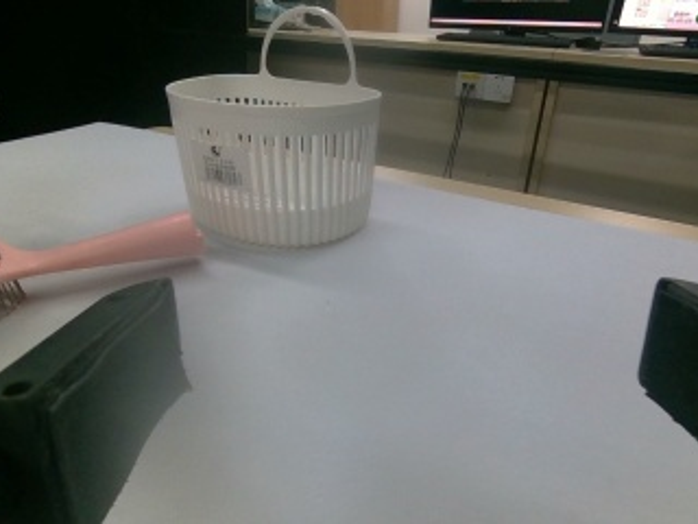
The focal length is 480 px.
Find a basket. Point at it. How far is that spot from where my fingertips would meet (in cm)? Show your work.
Where the fingertips would meet: at (403, 288), depth ~ 11.2 cm
Basket: at (275, 134), depth ~ 29.8 cm
Ahead = object depth - fingertip depth = 29.8 - 11.2 = 18.6 cm
Right of the fingertips ~ -6.5 cm
Down from the fingertips ~ -8.6 cm
Straight-line distance = sqrt(ahead**2 + right**2 + down**2) = sqrt(18.6**2 + (-6.5)**2 + (-8.6)**2) = 21.5 cm
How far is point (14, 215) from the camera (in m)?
0.38
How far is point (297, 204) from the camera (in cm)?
32.5
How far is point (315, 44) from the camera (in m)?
1.59
